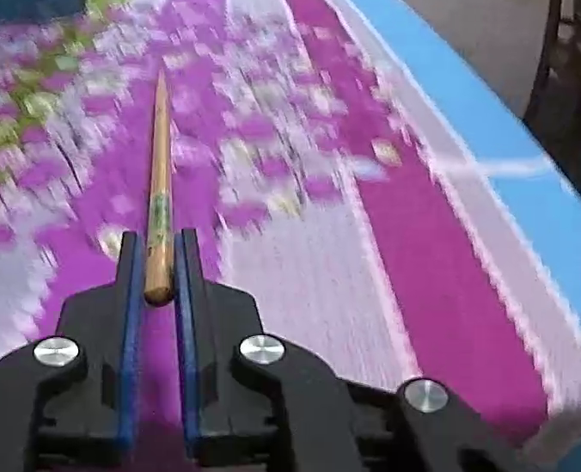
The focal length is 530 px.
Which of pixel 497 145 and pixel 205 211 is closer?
pixel 205 211

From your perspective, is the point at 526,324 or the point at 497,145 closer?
the point at 526,324

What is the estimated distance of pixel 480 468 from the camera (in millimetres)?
69

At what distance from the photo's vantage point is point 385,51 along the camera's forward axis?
1.307 ft

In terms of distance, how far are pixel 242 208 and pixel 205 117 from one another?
0.083 metres

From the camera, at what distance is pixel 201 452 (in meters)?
0.074

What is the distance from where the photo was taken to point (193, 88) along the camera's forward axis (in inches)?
12.09

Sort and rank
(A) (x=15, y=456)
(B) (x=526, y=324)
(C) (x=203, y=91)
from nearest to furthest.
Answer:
(A) (x=15, y=456) < (B) (x=526, y=324) < (C) (x=203, y=91)

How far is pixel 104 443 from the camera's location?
0.225ft

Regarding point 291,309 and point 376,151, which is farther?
point 376,151

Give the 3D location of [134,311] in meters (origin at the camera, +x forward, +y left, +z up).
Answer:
(0.096, 0.029, -0.015)

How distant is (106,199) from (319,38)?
0.863 ft

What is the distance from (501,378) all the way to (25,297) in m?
0.162

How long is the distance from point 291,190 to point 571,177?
1.777 m

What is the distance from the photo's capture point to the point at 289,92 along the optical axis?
0.317 m

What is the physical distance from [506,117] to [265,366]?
297 mm

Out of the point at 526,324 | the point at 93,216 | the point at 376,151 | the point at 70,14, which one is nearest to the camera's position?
the point at 526,324

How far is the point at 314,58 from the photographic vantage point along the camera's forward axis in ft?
1.203

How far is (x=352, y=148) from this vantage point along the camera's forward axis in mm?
270

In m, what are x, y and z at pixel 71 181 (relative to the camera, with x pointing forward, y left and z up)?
(0.218, 0.096, 0.022)

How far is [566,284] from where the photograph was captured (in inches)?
7.93

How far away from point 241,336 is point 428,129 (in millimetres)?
235

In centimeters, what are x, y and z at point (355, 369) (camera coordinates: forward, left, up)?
(16.2, -2.2, -4.2)
